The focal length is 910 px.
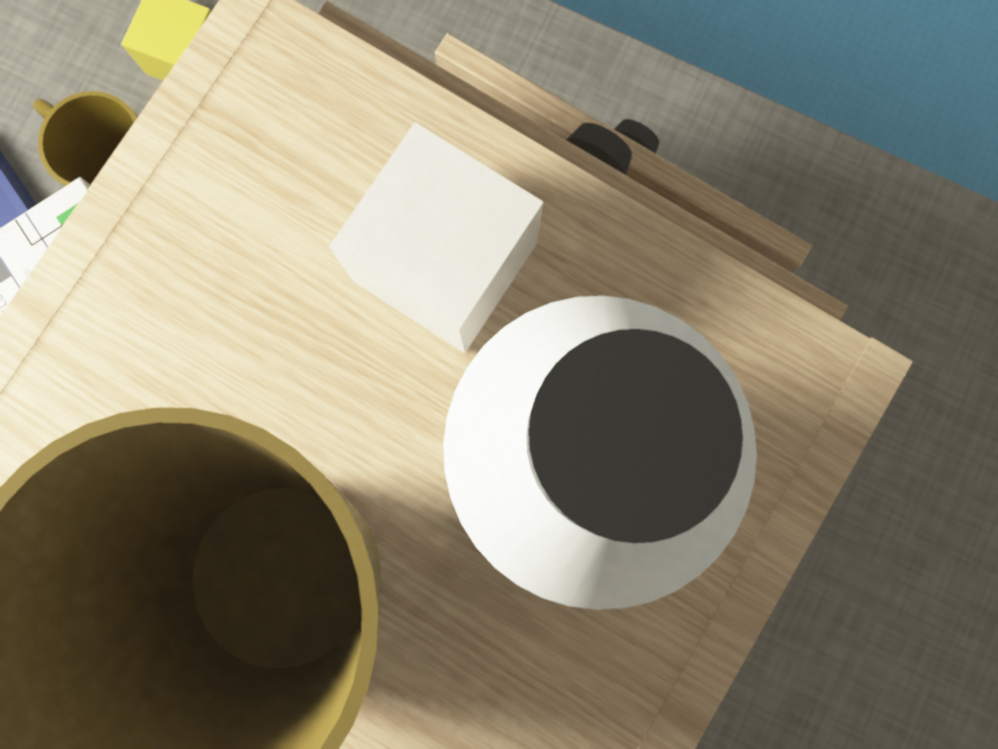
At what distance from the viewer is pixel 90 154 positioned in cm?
64.1

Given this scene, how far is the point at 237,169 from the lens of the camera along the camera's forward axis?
285 mm

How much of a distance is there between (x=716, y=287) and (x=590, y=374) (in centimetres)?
16.4

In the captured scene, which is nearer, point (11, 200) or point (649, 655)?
point (649, 655)

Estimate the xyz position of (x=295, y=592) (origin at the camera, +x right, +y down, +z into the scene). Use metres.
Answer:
(-0.059, 0.063, 0.264)

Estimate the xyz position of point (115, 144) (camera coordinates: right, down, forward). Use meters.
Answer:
(-0.277, -0.166, 0.656)

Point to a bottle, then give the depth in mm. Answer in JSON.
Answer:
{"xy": [599, 453], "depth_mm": 126}

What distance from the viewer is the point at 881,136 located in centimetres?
153.9

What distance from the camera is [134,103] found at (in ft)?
2.292

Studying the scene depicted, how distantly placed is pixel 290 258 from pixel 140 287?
0.047 metres

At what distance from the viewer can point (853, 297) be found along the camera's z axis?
2.227 ft

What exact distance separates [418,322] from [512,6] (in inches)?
20.17

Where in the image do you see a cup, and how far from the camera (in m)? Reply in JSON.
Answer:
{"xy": [181, 591], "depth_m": 0.258}

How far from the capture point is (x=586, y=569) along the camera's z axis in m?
0.154

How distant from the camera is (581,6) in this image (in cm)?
156.9

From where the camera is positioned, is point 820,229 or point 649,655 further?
point 820,229

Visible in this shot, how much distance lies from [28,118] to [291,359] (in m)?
0.550

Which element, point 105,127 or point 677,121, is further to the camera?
point 677,121

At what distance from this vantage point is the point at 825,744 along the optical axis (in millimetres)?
638
